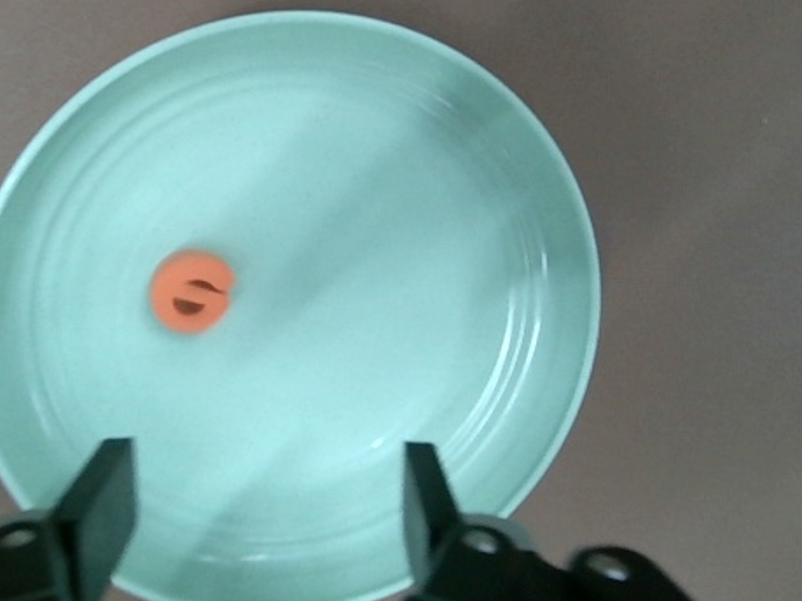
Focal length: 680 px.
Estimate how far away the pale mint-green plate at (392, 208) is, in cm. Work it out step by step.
True span ≈ 19.5 cm
Opposite edges: (16, 497), (540, 127)
Apparent span = sqrt((540 - 16)^2 + (497 - 127)^2) = 641 px
Depth = focal length * true span / apparent span = 680 * 19.5 / 641 = 20.7 cm
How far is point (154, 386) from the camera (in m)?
0.223
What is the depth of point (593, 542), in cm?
27.7
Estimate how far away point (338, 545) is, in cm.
24.4
